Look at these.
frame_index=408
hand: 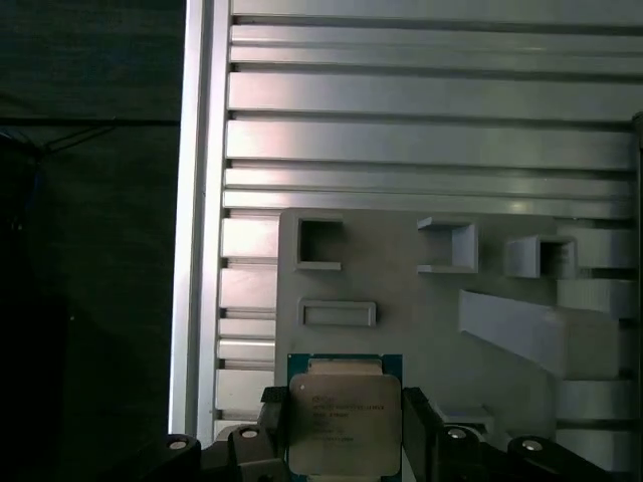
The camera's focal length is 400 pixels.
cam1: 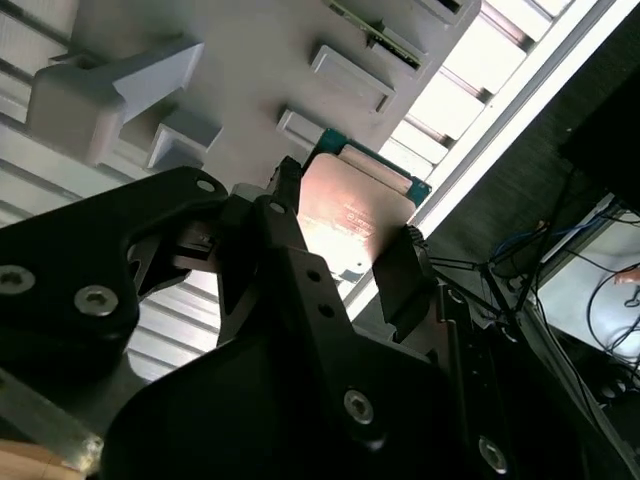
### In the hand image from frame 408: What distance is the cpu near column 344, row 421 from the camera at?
5.9 inches

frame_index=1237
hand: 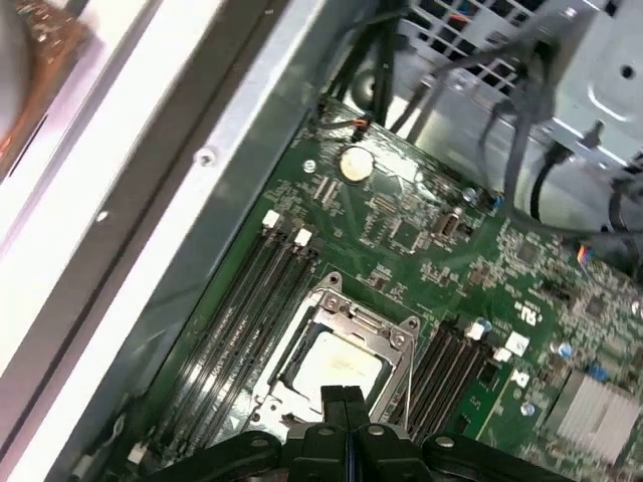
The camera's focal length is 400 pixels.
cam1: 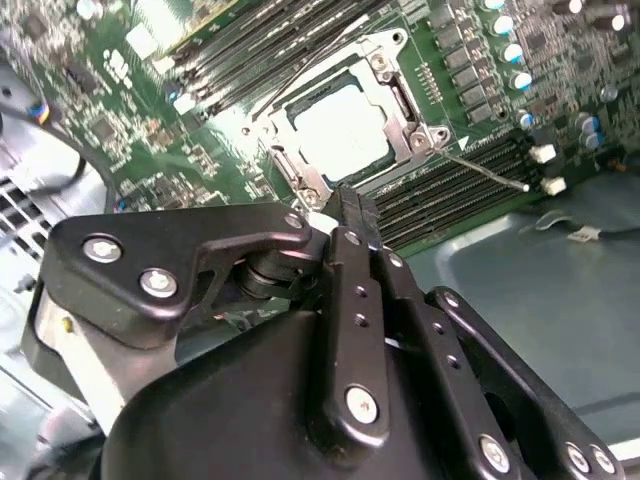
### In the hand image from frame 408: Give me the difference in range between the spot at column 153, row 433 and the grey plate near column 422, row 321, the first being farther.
32.5 inches

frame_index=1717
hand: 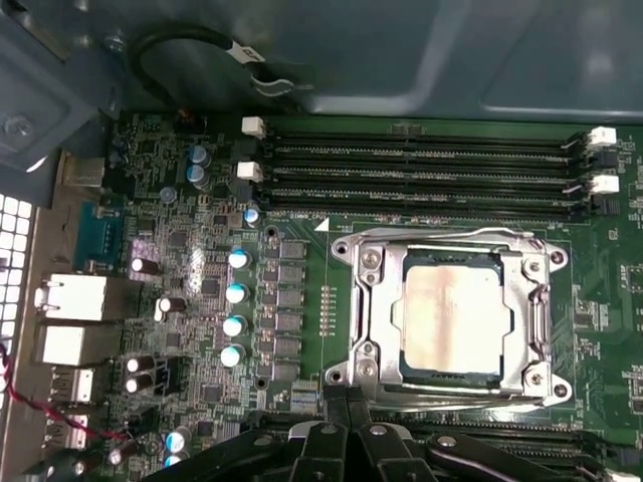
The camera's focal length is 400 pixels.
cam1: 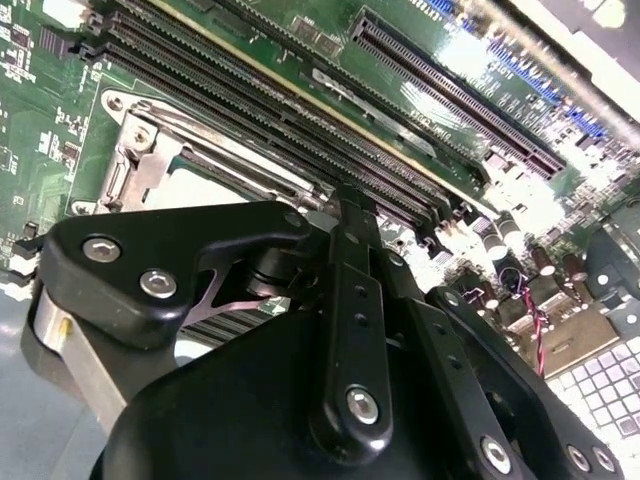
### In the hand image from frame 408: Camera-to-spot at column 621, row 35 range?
12.7 inches

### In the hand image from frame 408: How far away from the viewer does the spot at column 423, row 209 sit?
12.5 inches

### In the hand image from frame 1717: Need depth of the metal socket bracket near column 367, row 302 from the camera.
6.7 inches

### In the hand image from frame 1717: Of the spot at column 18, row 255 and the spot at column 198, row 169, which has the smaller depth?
The spot at column 18, row 255

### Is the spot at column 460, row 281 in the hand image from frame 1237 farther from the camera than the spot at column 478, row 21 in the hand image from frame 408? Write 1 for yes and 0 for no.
0

